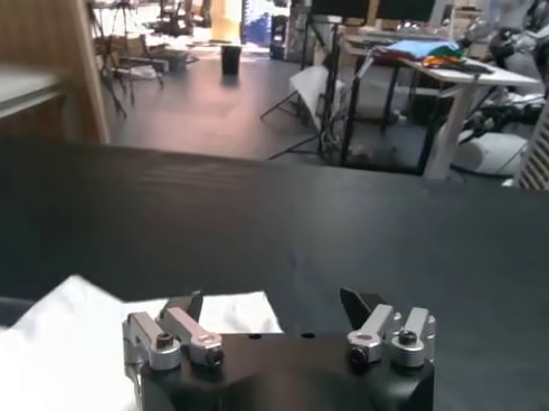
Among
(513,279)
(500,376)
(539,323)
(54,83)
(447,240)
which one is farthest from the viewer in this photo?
(54,83)

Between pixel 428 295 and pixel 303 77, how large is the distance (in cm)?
304.5

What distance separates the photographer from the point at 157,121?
321.1 centimetres

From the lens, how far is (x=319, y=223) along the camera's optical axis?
43.7 cm

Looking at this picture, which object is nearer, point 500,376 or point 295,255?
point 500,376

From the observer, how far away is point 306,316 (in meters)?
0.31

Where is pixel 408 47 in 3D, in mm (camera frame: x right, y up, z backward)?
(589, 696, -1655)

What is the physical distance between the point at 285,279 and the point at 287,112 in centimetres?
345.2

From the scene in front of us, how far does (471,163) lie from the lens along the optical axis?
2.52 meters

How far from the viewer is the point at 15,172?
1.621 feet

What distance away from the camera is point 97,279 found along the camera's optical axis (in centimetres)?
33.1

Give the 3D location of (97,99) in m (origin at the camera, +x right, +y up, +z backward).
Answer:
(-0.518, 0.308, -1.051)

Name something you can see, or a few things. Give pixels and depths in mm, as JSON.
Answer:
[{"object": "cloth", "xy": [41, 334], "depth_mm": 252}]

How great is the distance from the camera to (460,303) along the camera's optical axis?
1.116 feet

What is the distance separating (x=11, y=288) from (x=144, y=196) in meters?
0.19

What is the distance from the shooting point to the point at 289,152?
2676mm

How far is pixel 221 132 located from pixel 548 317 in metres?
2.93

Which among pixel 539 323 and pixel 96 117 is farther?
pixel 96 117
